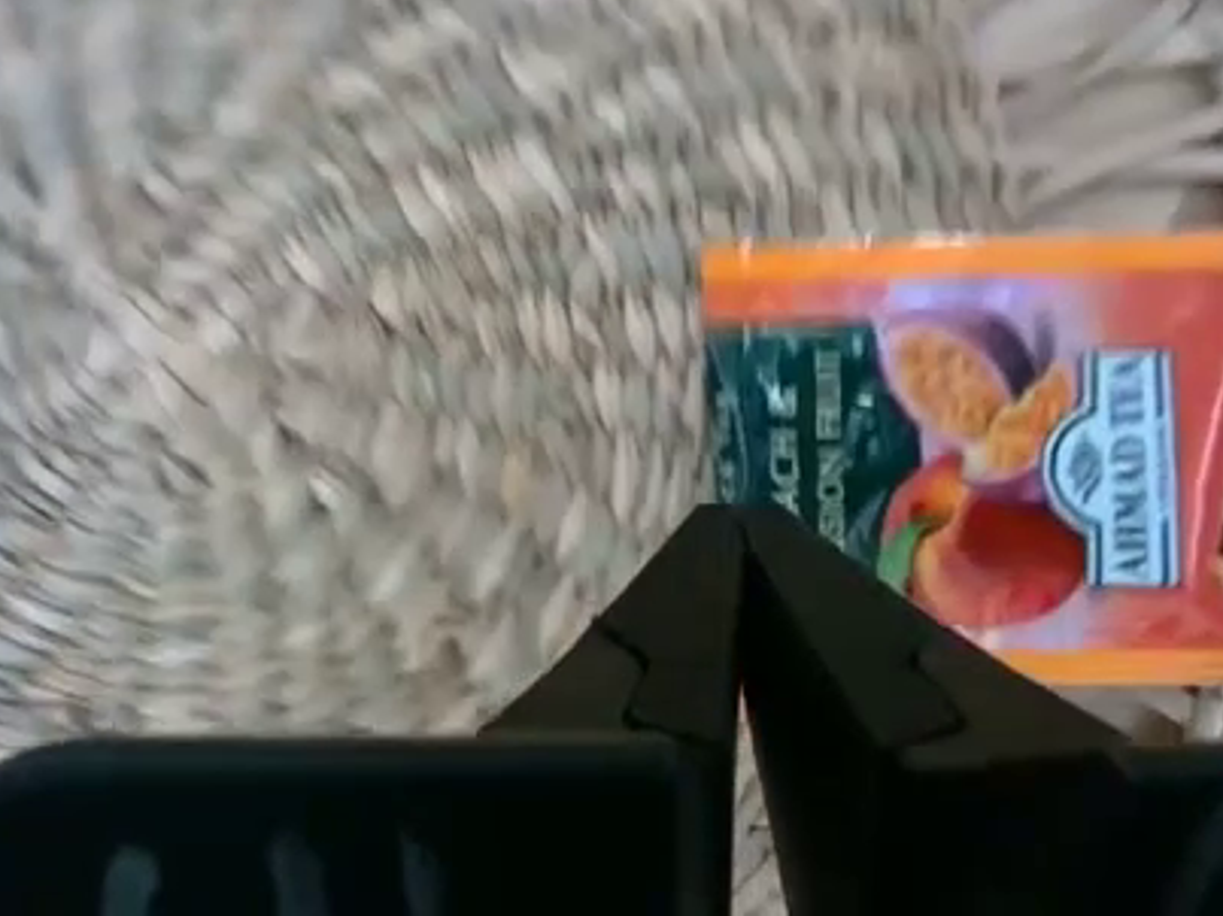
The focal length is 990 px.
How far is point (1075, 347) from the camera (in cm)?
13.5
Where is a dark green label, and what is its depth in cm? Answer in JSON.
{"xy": [817, 444], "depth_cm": 13.5}
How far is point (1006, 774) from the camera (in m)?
0.044
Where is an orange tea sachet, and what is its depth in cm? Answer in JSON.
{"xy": [972, 389], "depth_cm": 13.4}
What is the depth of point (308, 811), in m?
0.036
